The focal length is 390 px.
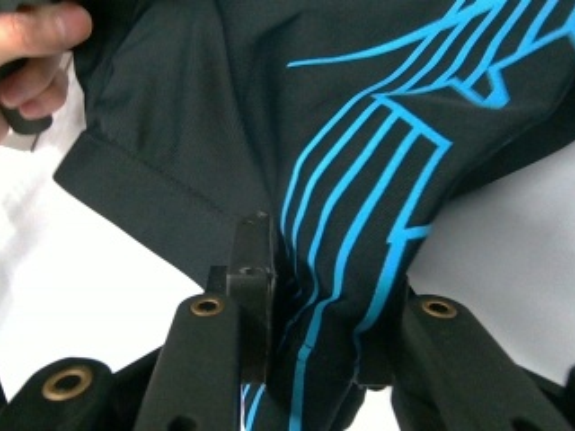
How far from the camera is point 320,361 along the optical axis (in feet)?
0.26

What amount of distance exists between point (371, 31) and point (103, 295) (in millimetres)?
178

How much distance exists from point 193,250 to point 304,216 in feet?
0.21

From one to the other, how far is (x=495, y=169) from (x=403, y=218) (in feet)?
0.14

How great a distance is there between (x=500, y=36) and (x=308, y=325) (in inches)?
2.96

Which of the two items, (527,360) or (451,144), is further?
(527,360)

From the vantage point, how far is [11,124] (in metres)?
0.20

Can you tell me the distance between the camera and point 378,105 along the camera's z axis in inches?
3.58

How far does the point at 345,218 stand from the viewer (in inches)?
3.37

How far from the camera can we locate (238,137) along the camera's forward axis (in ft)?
0.48

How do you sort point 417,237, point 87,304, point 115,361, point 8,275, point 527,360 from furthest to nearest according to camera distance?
point 8,275, point 87,304, point 115,361, point 527,360, point 417,237

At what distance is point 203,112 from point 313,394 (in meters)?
0.12

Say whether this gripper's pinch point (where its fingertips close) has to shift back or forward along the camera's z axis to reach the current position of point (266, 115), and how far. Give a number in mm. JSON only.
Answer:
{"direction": "forward", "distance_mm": 33}

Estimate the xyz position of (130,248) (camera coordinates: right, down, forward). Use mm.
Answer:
(-81, 17, 195)

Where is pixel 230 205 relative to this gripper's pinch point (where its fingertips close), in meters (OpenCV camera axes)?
(-0.021, -0.012, 0.026)

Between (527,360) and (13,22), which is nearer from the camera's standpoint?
(527,360)

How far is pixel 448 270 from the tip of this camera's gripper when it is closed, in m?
0.04

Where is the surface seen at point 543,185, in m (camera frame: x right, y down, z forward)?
(0.066, -0.008, 0.105)

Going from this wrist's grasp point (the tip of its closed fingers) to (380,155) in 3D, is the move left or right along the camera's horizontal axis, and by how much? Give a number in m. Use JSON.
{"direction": "right", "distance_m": 0.019}

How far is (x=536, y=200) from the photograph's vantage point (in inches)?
4.14

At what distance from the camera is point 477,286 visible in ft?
0.36

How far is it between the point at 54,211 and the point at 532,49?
0.871 ft

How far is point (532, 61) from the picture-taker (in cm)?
8.1

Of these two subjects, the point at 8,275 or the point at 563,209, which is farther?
the point at 8,275

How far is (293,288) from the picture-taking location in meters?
0.09

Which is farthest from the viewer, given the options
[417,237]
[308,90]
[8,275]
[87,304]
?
[8,275]

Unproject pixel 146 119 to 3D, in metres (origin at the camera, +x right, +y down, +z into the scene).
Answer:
(-0.057, -0.039, 0.153)
